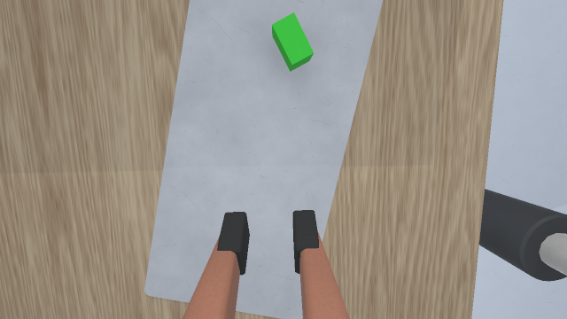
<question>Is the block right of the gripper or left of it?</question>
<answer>Right</answer>
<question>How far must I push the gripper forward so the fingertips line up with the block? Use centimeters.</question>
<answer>About 22.3 cm</answer>
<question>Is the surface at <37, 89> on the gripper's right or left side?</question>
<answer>Left</answer>
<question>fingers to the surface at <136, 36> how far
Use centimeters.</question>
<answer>About 30.5 cm</answer>
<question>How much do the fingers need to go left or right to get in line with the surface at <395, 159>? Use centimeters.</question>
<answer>Right 14.7 cm</answer>
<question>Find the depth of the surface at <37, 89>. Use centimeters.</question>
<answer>About 29.4 cm</answer>
